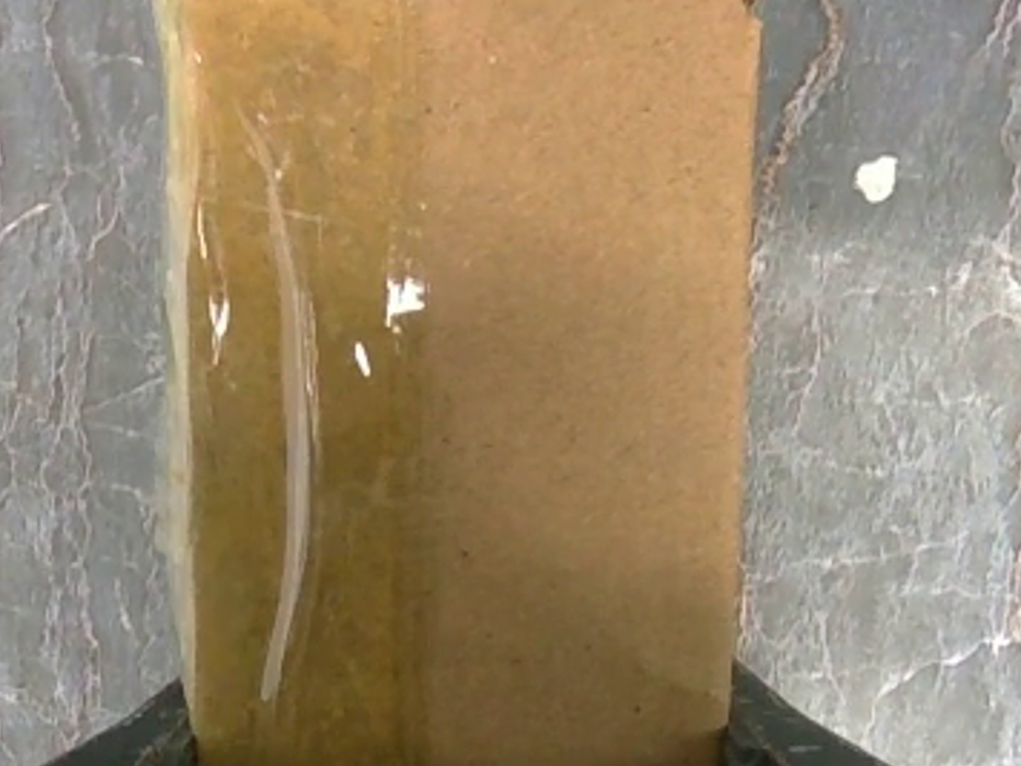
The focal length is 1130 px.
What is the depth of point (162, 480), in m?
0.21
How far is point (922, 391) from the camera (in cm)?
18.4
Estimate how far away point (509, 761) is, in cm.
10.3
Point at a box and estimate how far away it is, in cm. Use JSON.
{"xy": [460, 167], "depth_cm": 9.7}
